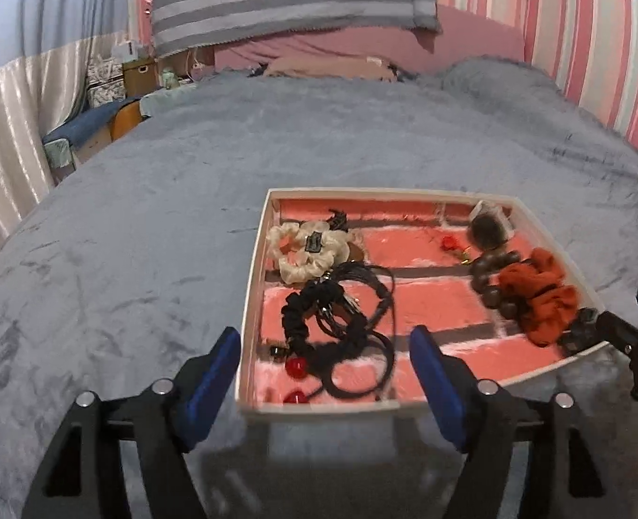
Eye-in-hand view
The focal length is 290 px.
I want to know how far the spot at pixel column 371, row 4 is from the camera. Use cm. ~113.9cm.
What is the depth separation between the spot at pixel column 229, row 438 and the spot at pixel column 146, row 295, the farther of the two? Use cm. ~8.5cm.
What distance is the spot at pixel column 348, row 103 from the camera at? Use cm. ~78.0cm.
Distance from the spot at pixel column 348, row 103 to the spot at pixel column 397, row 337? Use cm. ~76.9cm.
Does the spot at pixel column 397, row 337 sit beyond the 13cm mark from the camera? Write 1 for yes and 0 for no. 1
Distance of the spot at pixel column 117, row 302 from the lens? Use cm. ~23.4cm.
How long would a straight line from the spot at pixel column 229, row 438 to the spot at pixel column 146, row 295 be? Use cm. ~16.0cm.
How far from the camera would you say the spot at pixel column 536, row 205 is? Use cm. ~39.5cm.
